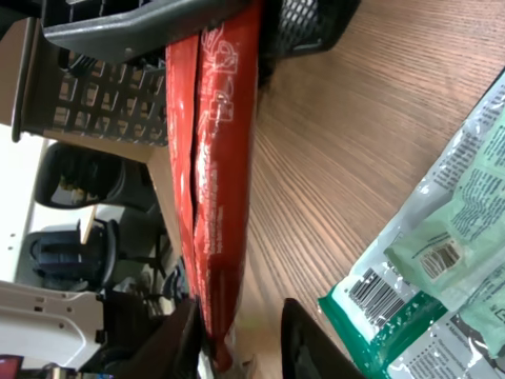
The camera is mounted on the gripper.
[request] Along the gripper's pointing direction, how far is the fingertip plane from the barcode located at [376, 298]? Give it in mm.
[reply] 127
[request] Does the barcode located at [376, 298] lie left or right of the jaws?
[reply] right
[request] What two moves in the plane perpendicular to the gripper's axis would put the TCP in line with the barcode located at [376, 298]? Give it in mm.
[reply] right by 101, down by 110
